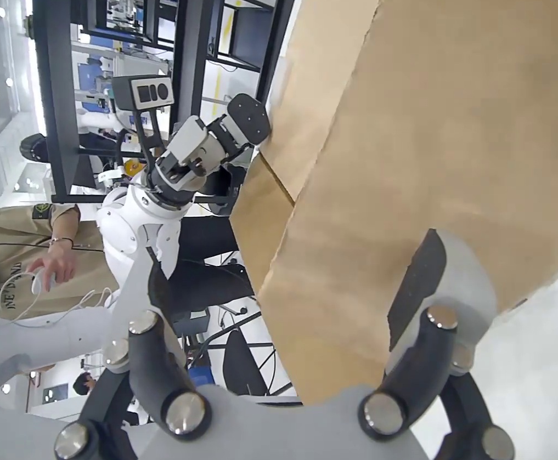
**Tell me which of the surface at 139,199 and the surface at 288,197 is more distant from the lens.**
The surface at 139,199 sits farther back.

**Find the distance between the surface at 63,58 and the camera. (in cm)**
Its depth is about 61.7 cm.

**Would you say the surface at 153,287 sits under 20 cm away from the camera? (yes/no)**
Yes.

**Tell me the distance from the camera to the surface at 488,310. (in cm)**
Somewhere near 7.3 cm.

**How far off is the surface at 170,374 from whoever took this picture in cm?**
It's roughly 7.0 cm from the lens.

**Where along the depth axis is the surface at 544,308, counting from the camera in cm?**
I'd say 22.2 cm.

